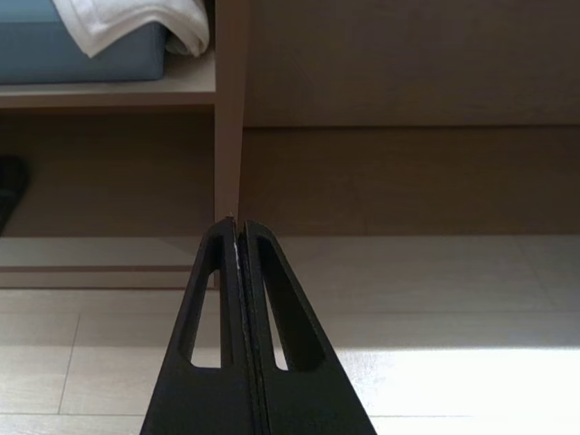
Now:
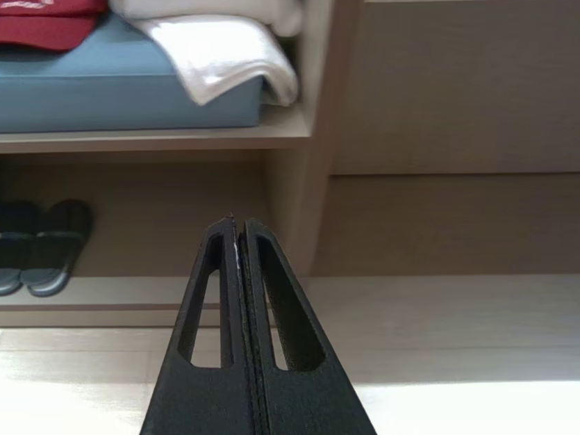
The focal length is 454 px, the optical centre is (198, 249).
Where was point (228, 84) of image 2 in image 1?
[118, 32]
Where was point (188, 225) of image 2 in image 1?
[127, 182]
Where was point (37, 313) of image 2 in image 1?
out of view
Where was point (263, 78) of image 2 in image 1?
[159, 24]
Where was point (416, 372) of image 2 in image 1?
[347, 336]
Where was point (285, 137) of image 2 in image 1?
[190, 92]
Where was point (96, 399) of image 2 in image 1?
[21, 362]
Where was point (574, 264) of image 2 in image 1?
[528, 224]
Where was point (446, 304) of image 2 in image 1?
[389, 266]
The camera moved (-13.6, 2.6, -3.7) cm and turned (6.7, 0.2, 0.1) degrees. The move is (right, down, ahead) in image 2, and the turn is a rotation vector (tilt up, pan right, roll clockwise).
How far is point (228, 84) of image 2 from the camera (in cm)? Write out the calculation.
Same point in image 1: (118, 32)
Lens distortion: small
With the camera's turn undone = (118, 32) rotated by (-6.7, -0.2, -0.1) degrees = (120, 94)
Parallax in x = 120 - 228 = -108 px
Pixels from centre = 120 - 198 = -78 px
Depth = (focal length * move right - pixels from centre * move ahead) / parallax = (454 * (-13.6) - (-78) * (-3.7)) / (-108) = (-6174.4 - 288.6) / (-108) = -6463 / (-108) = 59.8 cm
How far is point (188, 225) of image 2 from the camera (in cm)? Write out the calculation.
Same point in image 1: (127, 182)
Lens distortion: small
With the camera's turn undone = (127, 182) rotated by (-6.7, -0.2, -0.1) degrees = (126, 236)
Parallax in x = 126 - 188 = -62 px
Pixels from centre = 126 - 198 = -72 px
Depth = (focal length * move right - pixels from centre * move ahead) / parallax = (454 * (-13.6) - (-72) * (-3.7)) / (-62) = (-6174.4 - 266.4) / (-62) = -6440.8 / (-62) = 103.9 cm
